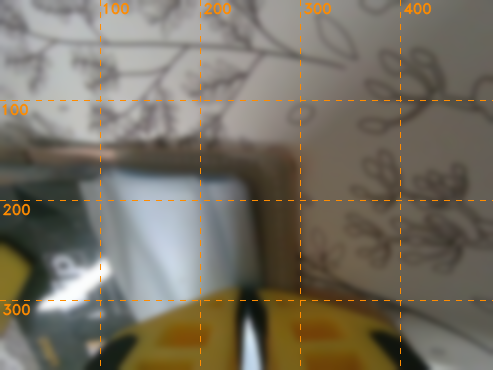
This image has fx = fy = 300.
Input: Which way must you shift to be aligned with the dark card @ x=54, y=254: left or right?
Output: Left, as far as I can tell.
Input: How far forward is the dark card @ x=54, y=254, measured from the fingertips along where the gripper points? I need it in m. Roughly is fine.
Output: About 0.02 meters.
